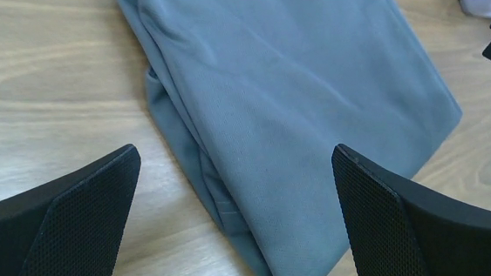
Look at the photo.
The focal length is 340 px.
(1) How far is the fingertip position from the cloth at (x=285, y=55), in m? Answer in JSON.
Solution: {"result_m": 0.124}
